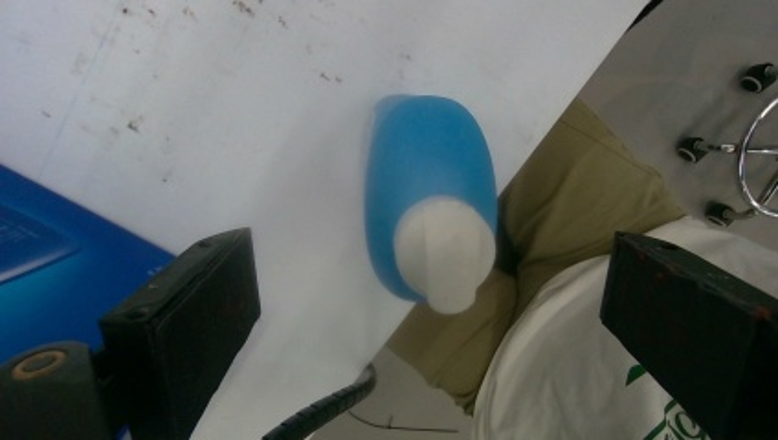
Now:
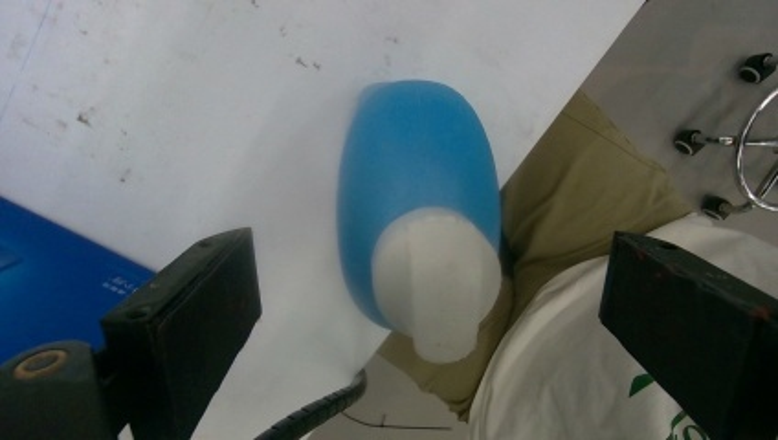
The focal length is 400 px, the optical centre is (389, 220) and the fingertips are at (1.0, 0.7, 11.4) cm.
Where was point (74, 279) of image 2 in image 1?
[124, 267]
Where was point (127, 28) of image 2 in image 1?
[174, 47]
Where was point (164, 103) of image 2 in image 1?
[203, 112]
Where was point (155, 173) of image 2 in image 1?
[193, 174]
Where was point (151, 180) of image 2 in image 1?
[190, 180]
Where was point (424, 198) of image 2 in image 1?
[436, 188]
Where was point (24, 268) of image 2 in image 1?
[83, 257]
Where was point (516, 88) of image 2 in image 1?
[516, 99]
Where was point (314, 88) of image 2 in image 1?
[336, 100]
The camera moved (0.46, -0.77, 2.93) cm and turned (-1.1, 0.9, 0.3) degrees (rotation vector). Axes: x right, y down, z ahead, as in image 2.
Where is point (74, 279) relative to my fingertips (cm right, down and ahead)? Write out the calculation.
In image 1: (124, 267)
Lens distortion: small
With the camera's turn undone = (124, 267) rotated by (1.1, -0.9, -0.3) degrees = (116, 261)
Parallax in x = 116 − 74 = 42 px
Pixels from centre = 116 − 389 = -273 px
Depth = (focal length × move right − pixels from centre × move ahead) ÷ parallax = (400 × 0.46 − (-273) × 2.93) ÷ 42 = (184 − (-799.89)) ÷ 42 = 983.89 ÷ 42 = 23.4 cm
Right of the camera ≈ -18.7 cm
Down from the camera ≈ 3.5 cm
From the fingertips = (right, down, depth) − fingertips = (-18.7, 3.5, 23.4) − (1.0, 0.7, 11.4) = (-19.7, 2.8, 12.0) cm
If I closed now, would that point be between the fingertips? no
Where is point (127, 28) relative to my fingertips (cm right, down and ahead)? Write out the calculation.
In image 1: (174, 47)
Lens distortion: small
With the camera's turn undone = (174, 47) rotated by (1.1, -0.9, -0.3) degrees = (163, 37)
Parallax in x = 163 − 127 = 36 px
Pixels from centre = 163 − 389 = -226 px
Depth = (focal length × move right − pixels from centre × move ahead) ÷ parallax = (400 × 0.46 − (-226) × 2.93) ÷ 36 = (184 − (-662.18)) ÷ 36 = 846.18 ÷ 36 = 23.5 cm
Right of the camera ≈ -15.6 cm
Down from the camera ≈ -11.4 cm
From the fingertips = (right, down, depth) − fingertips = (-15.6, -11.4, 23.5) − (1.0, 0.7, 11.4) = (-16.6, -12.1, 12.1) cm
If I closed now, would that point be between the fingertips? no
